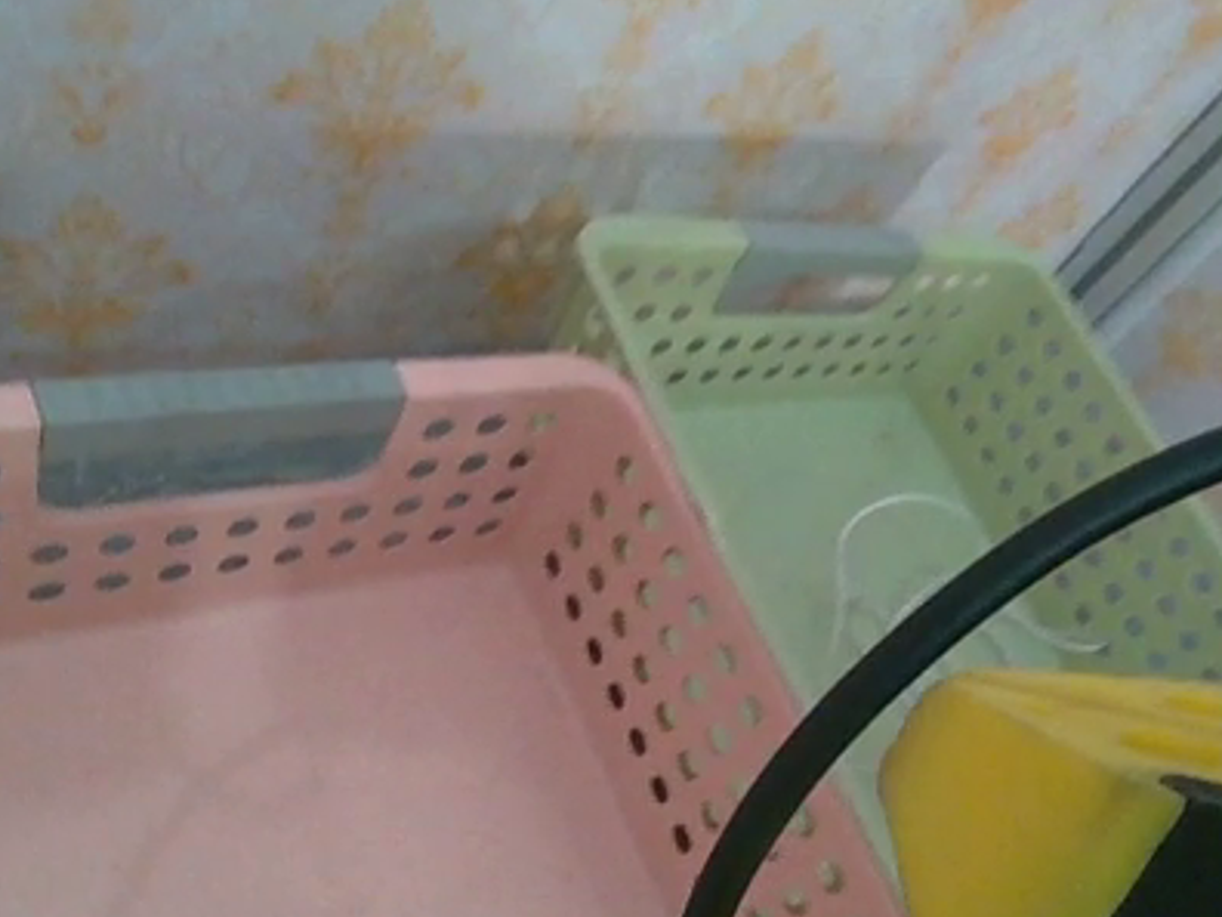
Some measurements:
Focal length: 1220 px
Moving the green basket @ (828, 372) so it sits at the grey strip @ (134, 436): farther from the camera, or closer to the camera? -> Closer
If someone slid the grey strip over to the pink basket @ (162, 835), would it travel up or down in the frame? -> Down
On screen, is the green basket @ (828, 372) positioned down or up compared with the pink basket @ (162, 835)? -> Up
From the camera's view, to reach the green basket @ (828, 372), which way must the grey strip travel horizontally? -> Right
